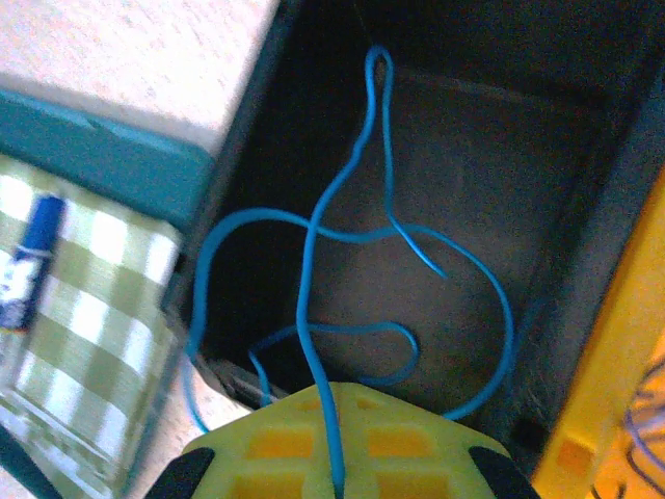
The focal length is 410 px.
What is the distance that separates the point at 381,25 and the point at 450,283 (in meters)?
0.110

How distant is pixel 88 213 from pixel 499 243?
0.765ft

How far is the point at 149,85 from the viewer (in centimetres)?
25.6

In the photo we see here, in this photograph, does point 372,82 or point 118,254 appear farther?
point 118,254

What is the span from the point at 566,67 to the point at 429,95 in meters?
0.059

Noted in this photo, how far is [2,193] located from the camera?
0.280m

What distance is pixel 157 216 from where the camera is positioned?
0.759 feet

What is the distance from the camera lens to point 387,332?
0.183m

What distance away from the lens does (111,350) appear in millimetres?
232

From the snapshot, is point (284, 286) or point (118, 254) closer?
point (284, 286)

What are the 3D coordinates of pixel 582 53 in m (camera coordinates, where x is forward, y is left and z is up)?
(0.134, -0.083, 0.067)

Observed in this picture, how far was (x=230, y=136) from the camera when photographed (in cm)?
13.3

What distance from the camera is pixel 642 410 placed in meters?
0.144

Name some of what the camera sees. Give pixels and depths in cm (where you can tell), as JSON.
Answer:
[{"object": "curled blue cable", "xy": [303, 301]}, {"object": "black bin", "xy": [468, 156], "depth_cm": 17.8}]

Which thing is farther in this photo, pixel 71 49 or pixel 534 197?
pixel 71 49

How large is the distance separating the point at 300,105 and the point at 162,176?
0.117m

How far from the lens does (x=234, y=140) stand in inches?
5.23

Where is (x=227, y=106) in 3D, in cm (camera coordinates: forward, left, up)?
(23.3, 6.1, 8.5)
